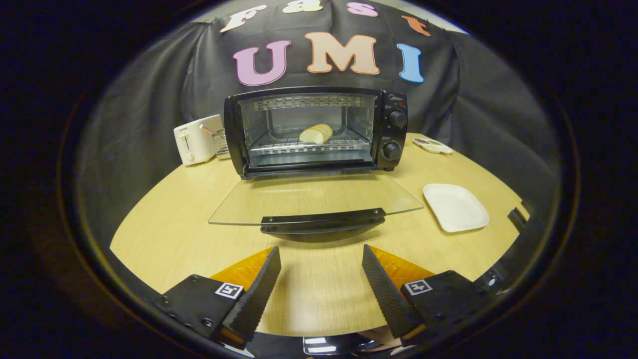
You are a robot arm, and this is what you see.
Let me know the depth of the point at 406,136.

70.0 centimeters

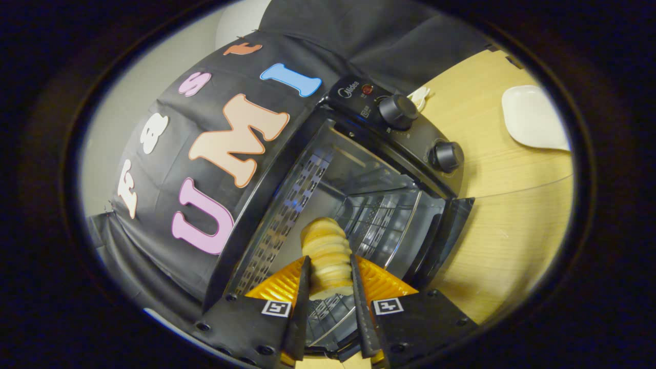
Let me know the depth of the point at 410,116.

11.6 centimeters

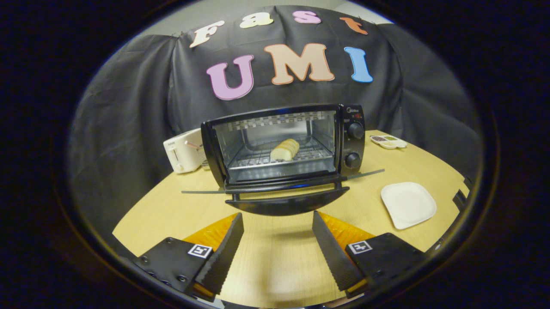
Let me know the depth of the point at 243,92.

68.8 centimeters

